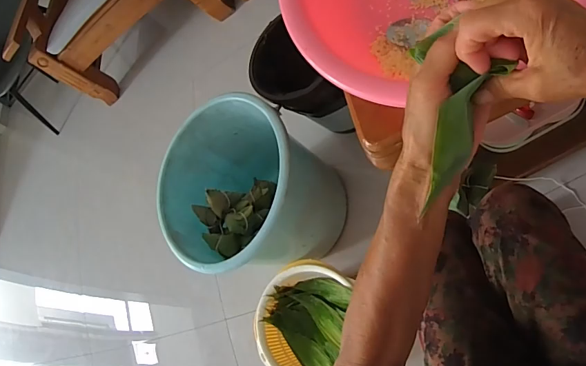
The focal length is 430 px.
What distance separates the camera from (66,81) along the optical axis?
1.504 m

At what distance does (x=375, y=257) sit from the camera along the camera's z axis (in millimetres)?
321

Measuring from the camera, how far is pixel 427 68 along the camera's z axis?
0.259 metres

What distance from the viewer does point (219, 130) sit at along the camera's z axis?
3.122ft

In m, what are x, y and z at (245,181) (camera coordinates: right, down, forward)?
(-0.116, -0.003, 1.032)

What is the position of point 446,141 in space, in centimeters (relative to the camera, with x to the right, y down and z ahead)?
(9.9, -2.7, 26.3)

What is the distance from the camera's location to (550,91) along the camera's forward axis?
0.697 feet

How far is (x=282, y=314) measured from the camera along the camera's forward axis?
954 mm

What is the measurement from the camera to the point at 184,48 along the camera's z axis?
1561 mm

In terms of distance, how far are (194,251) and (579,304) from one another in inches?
27.11

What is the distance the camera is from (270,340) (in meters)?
0.915

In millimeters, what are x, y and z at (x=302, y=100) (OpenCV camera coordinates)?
(18, -159, 822)

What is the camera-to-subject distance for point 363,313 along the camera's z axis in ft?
1.072
